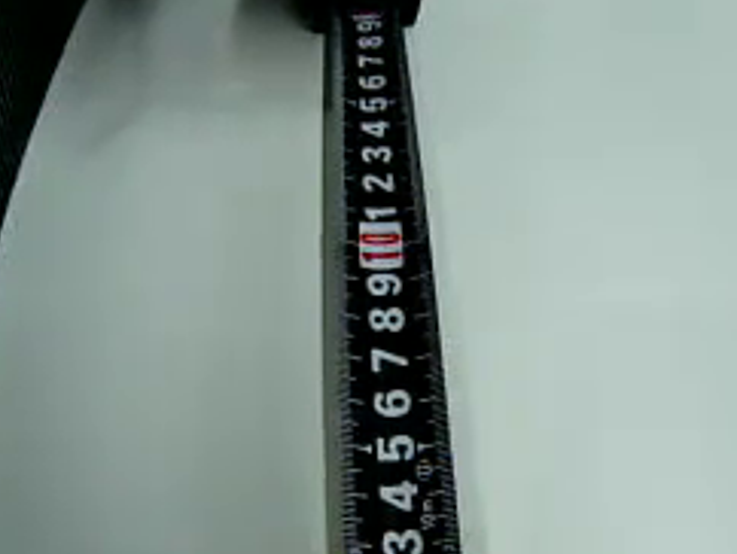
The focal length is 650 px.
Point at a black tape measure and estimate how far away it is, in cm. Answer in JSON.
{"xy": [391, 464], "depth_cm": 12.2}
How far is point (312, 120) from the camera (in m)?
0.187
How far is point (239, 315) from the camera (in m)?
0.161
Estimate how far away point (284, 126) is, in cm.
18.6
